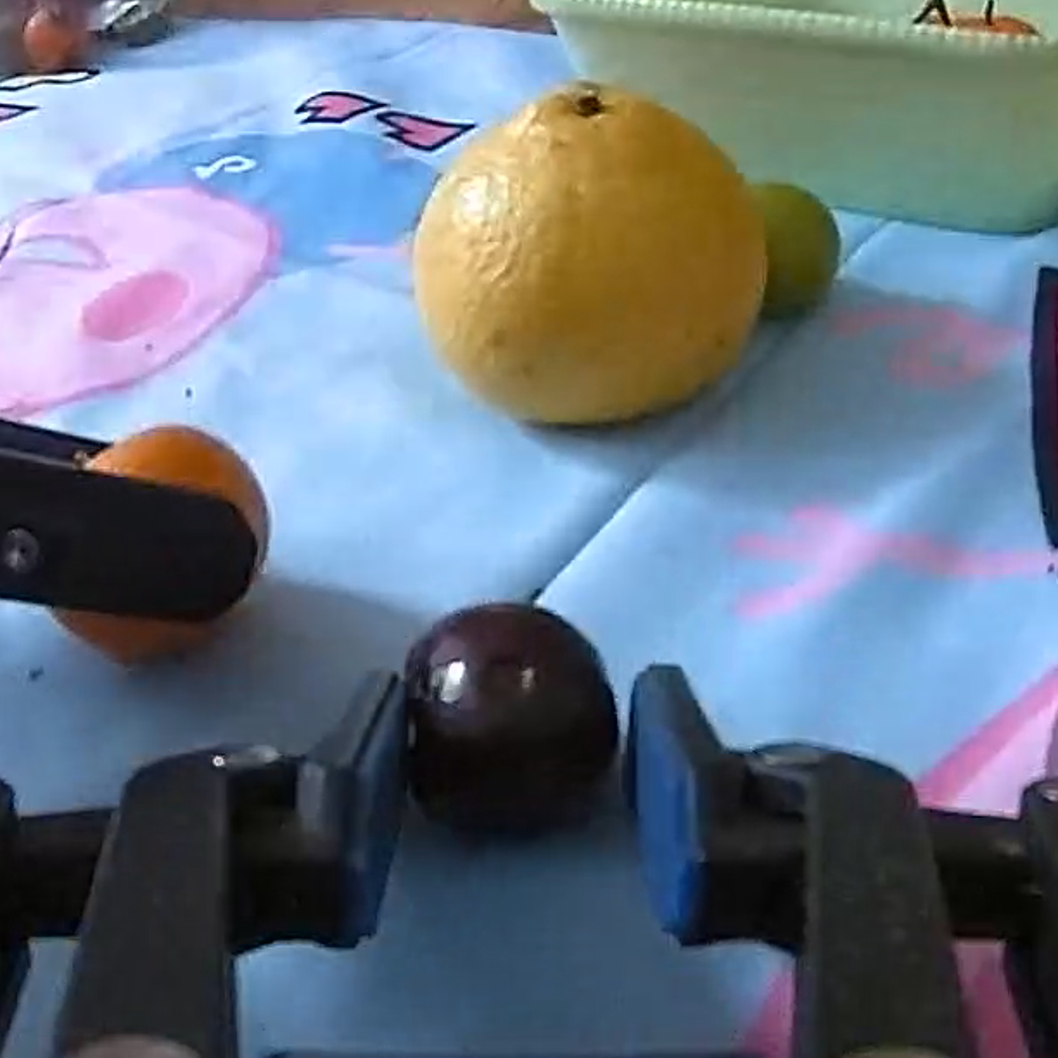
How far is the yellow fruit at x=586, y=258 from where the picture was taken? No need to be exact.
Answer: around 213 mm
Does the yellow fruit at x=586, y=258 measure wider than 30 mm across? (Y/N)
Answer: Y
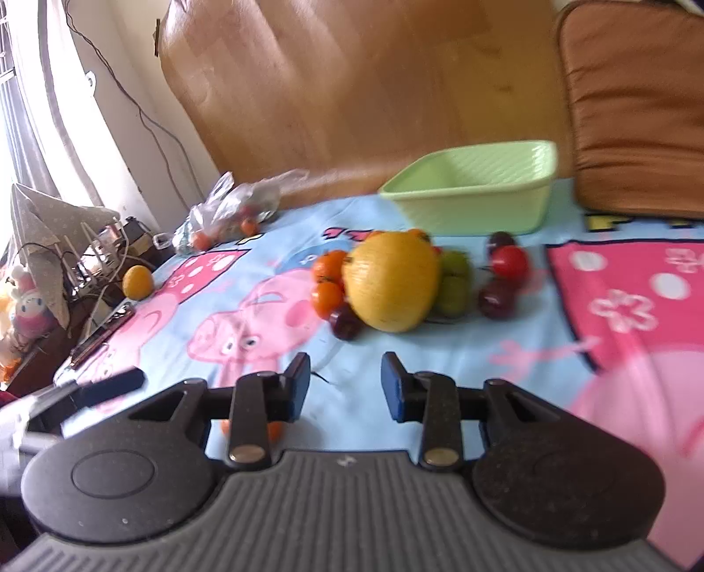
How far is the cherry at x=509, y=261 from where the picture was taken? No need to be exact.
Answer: around 198 mm
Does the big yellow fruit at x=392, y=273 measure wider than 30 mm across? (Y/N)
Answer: Y
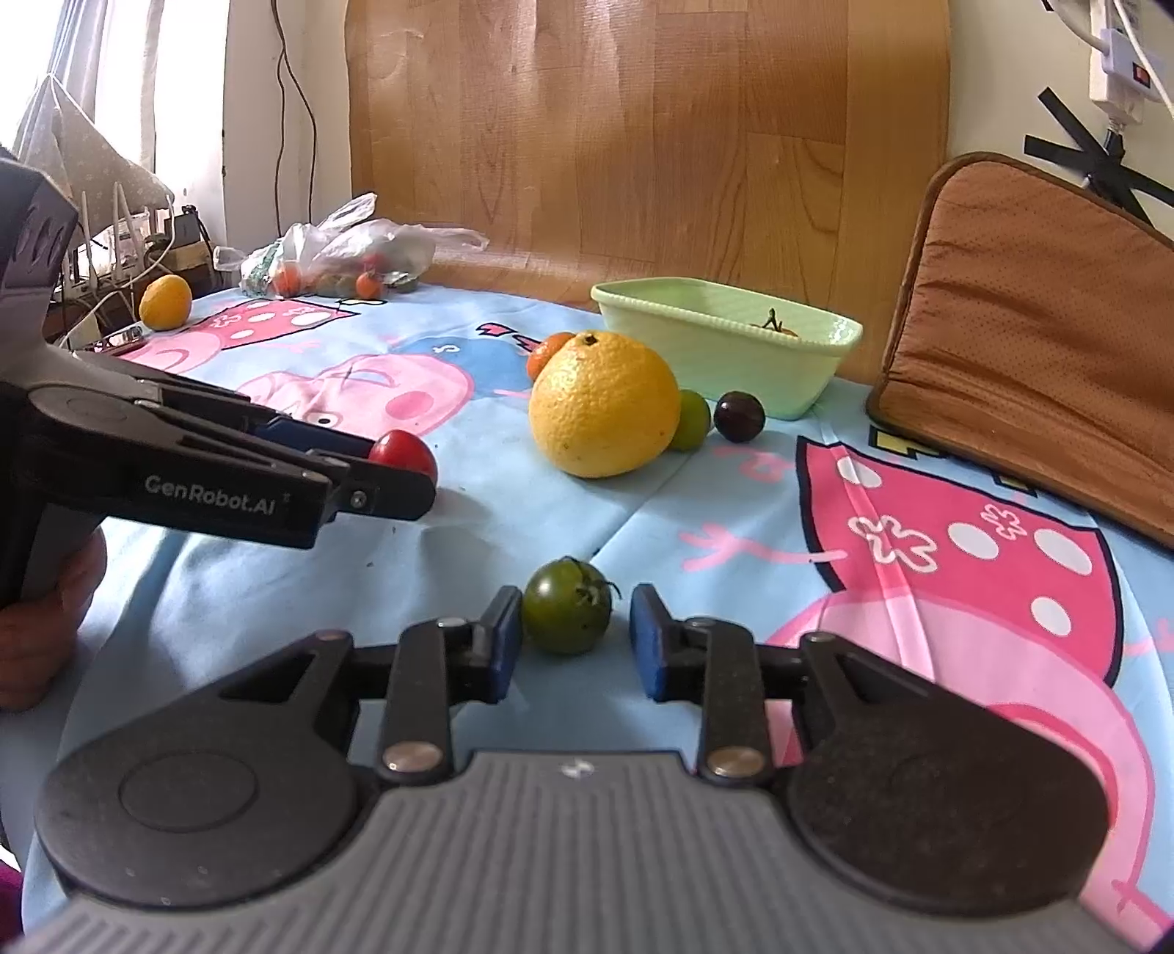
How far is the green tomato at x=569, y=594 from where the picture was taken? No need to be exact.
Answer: around 131 mm
